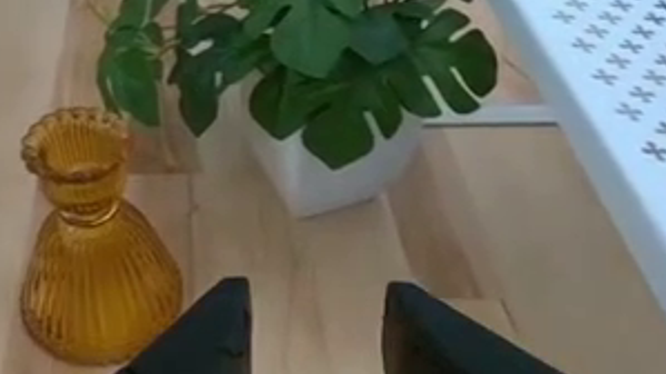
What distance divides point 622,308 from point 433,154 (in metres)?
0.119

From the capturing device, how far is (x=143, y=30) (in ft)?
0.999

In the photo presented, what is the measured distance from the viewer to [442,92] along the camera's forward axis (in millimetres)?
277

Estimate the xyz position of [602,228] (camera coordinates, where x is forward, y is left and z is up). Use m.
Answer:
(0.375, -0.131, -0.020)

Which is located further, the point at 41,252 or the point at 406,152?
the point at 406,152

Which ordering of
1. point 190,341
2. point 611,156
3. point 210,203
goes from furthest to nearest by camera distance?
1. point 210,203
2. point 611,156
3. point 190,341

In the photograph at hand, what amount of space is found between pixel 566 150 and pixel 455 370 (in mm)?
358

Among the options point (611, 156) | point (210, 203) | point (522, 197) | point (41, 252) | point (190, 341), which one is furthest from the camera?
point (522, 197)

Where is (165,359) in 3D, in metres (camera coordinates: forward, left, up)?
(0.076, 0.018, -0.018)

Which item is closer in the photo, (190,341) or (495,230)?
(190,341)

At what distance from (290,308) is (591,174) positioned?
152 millimetres

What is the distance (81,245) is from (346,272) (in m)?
0.121

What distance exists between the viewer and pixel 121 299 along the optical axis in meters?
0.282

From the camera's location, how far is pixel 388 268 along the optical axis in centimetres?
33.9

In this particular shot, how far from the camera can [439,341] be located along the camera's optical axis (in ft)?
0.274

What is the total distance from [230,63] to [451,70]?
8.4 cm

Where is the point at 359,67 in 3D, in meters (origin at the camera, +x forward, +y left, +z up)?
(0.262, -0.009, 0.042)

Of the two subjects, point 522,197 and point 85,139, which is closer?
point 85,139

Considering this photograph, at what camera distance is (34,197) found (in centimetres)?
34.0

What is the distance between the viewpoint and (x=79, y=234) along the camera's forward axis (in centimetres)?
26.6

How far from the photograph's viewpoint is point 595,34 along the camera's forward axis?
239mm

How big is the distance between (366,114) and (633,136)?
9.7cm

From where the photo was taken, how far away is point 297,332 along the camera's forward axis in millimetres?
307
